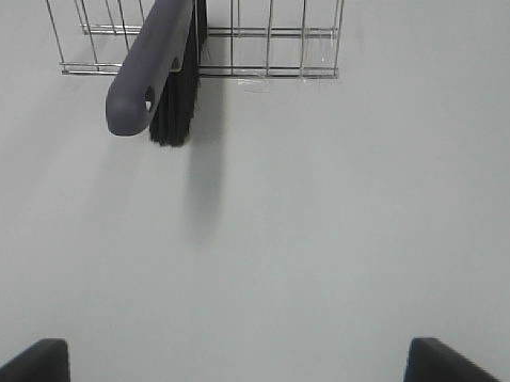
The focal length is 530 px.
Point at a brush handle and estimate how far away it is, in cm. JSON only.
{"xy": [158, 47], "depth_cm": 37.6}
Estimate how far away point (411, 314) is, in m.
0.393
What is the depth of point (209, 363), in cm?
37.1
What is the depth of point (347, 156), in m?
0.499
